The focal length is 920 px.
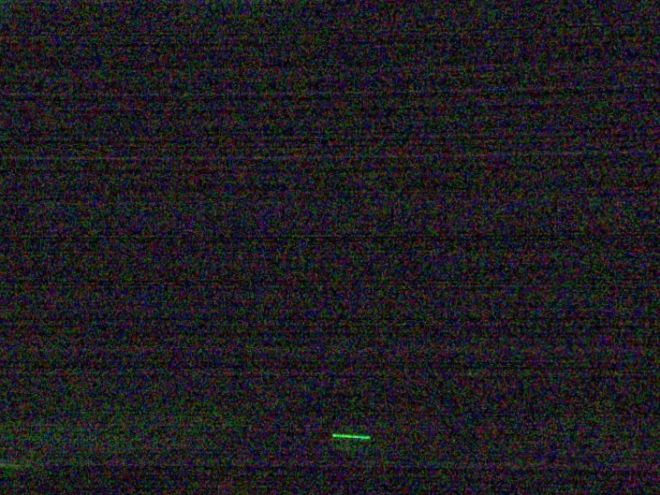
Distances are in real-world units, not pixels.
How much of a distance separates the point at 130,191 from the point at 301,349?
5.45 metres

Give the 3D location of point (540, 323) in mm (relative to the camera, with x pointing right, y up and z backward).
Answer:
(3373, -1250, -16480)

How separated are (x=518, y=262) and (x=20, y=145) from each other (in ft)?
68.6

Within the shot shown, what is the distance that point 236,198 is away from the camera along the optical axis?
732 inches

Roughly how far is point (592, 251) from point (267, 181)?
645 cm

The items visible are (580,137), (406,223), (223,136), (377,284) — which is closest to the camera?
(377,284)

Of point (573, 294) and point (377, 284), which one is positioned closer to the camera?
point (573, 294)

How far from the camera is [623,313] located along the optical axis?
653 inches

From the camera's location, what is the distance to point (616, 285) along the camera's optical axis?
16641 millimetres

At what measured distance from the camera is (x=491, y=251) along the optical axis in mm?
17937

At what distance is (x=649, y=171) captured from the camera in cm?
1834

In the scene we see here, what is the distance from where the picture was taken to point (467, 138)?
31.8m

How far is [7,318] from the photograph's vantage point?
809 inches

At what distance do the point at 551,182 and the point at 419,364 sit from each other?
20.6 feet

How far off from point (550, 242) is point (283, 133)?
6.63m

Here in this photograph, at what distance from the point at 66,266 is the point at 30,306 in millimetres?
1578

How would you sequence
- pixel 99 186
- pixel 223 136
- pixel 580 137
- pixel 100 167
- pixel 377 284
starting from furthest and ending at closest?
pixel 580 137 > pixel 100 167 > pixel 223 136 > pixel 99 186 > pixel 377 284

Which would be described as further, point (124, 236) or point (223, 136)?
point (223, 136)

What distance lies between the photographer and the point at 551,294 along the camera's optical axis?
57.7 ft

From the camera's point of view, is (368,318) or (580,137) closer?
(368,318)

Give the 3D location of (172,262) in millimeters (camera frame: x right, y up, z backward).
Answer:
(-3161, -270, -18527)

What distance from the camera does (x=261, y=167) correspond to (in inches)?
822

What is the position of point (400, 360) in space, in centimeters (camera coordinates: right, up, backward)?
(115, -190, -1650)
